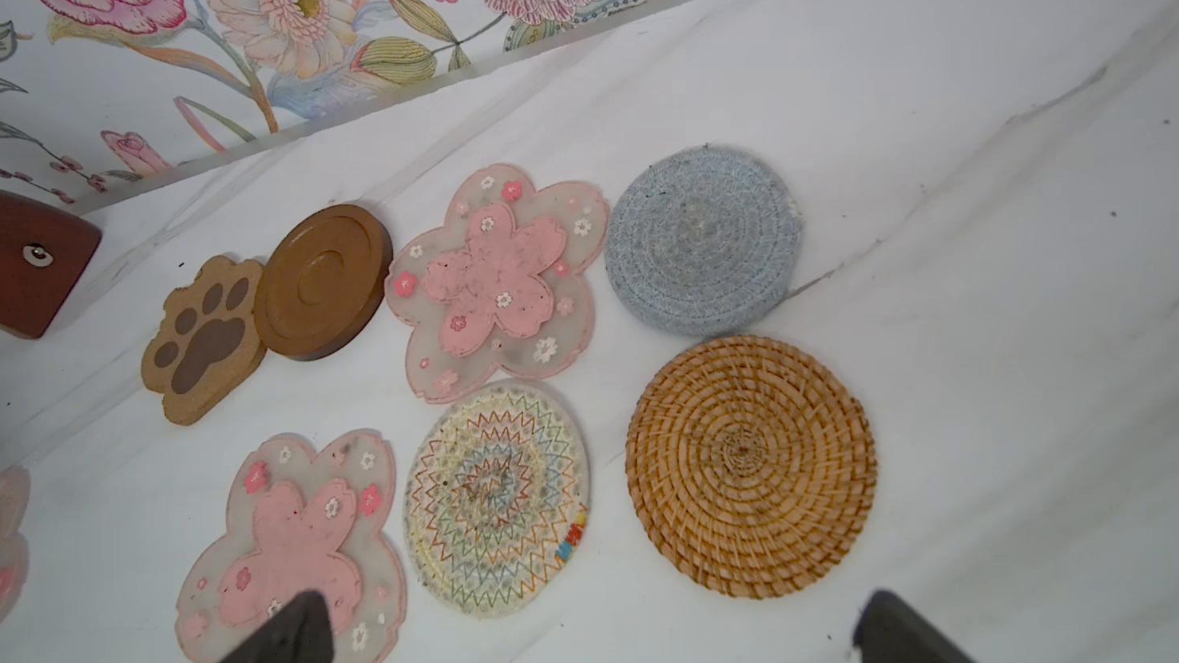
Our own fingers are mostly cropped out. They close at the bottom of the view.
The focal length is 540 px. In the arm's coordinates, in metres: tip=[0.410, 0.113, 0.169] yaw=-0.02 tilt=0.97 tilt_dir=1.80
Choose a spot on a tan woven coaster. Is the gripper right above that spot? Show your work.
Tan woven coaster: pixel (751, 465)
Spot straight below the gripper: (709, 610)
Gap right in the image ≈ 0.025 m
Gap up in the image ≈ 0.054 m
Image right, in the arm's axes = (cos(yaw), sin(yaw)) = (cos(-0.02), sin(-0.02)) = (1.000, -0.020)
Image up, in the arm's axes = (-sin(yaw), cos(yaw)) = (0.020, 1.000)
Move = gap right × image right + gap up × image up = 0.025 × (1.000, -0.020) + 0.054 × (0.020, 1.000) = (0.026, 0.053) m
Target = tip + move = (0.410, 0.113) + (0.026, 0.053) = (0.436, 0.166) m
Distance to move = √(0.026² + 0.053²) = 0.059 m
Lined up (within 0.02 m)? 0.059 ≥ 0.02, so no
